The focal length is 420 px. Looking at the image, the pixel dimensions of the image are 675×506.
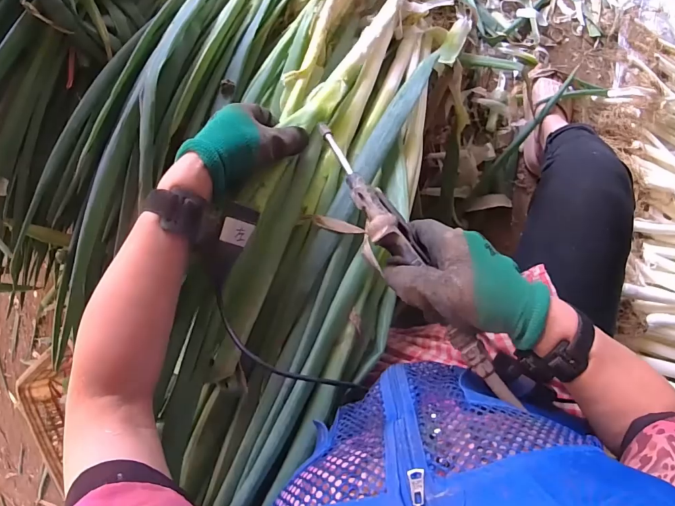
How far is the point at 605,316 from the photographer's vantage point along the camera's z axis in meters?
0.395

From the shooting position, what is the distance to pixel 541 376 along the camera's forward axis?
32.7cm

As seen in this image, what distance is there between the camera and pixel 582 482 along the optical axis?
0.581 ft

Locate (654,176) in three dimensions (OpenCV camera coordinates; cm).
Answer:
(62.9, -15.6, 63.8)

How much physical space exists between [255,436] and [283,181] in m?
0.254

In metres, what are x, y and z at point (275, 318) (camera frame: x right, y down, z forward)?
(-0.061, 0.064, 0.402)

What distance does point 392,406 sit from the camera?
0.332 meters

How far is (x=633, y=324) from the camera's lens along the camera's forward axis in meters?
0.578

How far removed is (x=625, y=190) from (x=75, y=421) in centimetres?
58.2

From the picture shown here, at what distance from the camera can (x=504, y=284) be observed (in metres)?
0.303

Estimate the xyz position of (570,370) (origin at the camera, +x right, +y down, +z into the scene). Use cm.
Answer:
(19.3, 9.8, 29.6)

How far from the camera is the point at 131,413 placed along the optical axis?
26.7 cm

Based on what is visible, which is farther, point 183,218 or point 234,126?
point 234,126

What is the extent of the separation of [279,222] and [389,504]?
28.8cm

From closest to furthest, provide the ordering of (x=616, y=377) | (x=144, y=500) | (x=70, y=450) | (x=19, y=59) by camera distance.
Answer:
(x=144, y=500) < (x=70, y=450) < (x=616, y=377) < (x=19, y=59)

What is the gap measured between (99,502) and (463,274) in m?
0.298

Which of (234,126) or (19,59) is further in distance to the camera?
(19,59)

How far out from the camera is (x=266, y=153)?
0.365m

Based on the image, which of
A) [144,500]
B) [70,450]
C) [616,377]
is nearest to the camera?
[144,500]

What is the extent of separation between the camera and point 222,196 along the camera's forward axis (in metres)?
0.339

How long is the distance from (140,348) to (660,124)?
3.329 feet

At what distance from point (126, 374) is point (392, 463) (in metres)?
0.198

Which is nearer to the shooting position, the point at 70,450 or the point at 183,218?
the point at 70,450
